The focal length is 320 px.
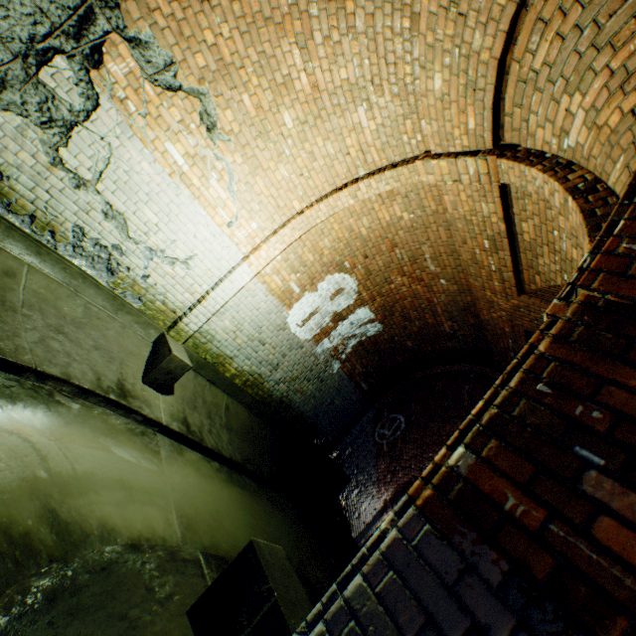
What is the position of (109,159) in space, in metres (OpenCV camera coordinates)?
(-2.31, -1.76, 3.53)

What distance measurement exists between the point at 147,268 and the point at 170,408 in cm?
192

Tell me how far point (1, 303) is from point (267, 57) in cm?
376

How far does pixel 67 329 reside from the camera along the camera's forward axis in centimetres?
349

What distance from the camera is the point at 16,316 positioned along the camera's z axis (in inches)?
118

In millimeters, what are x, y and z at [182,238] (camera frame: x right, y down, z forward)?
(-1903, -1122, 4461)

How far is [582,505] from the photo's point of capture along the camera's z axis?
0.91m

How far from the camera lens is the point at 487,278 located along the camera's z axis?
5.02 metres

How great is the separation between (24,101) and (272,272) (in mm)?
3402

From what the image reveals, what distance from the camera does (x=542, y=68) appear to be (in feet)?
8.50

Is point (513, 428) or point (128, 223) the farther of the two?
point (128, 223)

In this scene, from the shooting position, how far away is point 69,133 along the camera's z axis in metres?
3.18

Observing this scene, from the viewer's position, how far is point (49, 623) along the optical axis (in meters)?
1.38

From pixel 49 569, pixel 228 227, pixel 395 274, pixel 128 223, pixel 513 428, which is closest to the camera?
pixel 513 428

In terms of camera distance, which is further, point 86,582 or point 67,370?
point 67,370

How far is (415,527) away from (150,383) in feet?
12.9

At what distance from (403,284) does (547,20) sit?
4181 millimetres

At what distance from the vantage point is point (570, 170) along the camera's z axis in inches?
104

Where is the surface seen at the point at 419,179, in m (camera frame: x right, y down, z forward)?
(1.37, -1.86, 4.27)

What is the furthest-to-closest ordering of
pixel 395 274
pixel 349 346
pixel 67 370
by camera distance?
pixel 349 346, pixel 395 274, pixel 67 370

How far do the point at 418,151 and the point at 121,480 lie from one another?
488 cm

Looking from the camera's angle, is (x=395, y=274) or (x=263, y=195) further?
(x=395, y=274)

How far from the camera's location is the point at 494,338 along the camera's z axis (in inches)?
245
